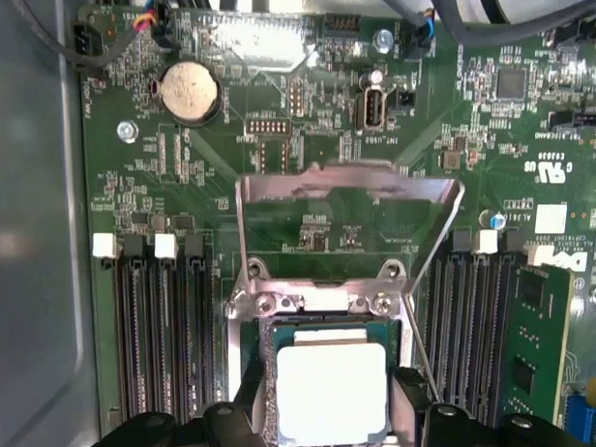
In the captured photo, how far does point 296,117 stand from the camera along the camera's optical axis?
0.148m

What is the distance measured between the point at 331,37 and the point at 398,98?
3.4 centimetres

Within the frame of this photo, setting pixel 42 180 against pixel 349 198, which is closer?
pixel 42 180

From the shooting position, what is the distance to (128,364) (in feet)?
0.500

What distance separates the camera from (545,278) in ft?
0.451

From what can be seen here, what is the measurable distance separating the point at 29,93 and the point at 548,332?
0.190m

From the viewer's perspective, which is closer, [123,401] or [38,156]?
[38,156]

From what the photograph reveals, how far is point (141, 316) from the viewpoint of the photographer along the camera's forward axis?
15.0 centimetres

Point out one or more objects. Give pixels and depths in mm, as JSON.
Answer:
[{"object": "cpu", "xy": [331, 393], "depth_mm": 137}]

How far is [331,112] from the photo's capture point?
0.148 metres

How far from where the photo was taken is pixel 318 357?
0.140 meters

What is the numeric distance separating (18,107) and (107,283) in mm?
68

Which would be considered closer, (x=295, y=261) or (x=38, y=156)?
(x=38, y=156)

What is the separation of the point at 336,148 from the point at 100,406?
0.142 meters

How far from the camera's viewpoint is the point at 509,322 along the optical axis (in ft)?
0.513

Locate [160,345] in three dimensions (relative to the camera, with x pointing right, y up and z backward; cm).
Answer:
(-5.5, -4.9, -15.2)

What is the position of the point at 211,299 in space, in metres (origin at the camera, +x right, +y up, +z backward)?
(-0.034, -0.030, -0.152)

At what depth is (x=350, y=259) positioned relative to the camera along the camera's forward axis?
15.5 centimetres
